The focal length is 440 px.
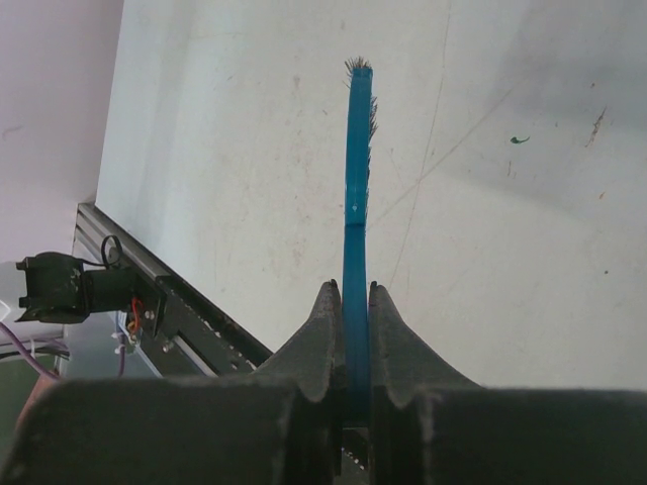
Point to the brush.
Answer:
[356, 152]

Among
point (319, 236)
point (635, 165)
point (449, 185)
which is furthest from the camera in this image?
point (319, 236)

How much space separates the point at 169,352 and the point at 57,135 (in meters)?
0.484

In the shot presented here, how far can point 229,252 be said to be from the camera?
1.676 ft

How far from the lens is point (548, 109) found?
0.259 meters

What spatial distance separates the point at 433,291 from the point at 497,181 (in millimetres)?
92

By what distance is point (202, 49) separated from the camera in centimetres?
56.6

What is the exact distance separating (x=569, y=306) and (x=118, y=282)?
595 millimetres

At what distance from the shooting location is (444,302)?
12.21 inches

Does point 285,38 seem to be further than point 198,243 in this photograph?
No

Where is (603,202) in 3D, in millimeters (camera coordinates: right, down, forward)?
(161, -23, 236)

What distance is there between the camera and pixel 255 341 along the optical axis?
47.9 centimetres

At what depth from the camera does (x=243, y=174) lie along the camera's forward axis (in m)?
0.495

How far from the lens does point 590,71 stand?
241 millimetres

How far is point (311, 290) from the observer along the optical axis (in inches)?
16.21

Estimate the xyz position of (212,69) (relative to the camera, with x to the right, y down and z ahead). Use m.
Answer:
(-0.134, -0.212, 0.546)

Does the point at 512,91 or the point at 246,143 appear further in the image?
the point at 246,143

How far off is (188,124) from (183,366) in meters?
0.314
